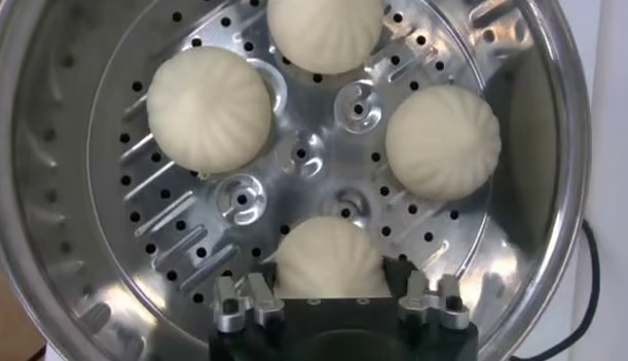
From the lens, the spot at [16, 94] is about 6.4 inches away.
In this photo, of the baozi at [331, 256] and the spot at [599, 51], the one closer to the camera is the baozi at [331, 256].
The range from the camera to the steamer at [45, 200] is 7.2 inches.
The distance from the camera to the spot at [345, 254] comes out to 8.5 inches.
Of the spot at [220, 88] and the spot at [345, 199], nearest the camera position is the spot at [220, 88].
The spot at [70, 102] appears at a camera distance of 8.2 inches.
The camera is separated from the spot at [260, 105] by 7.9 inches.
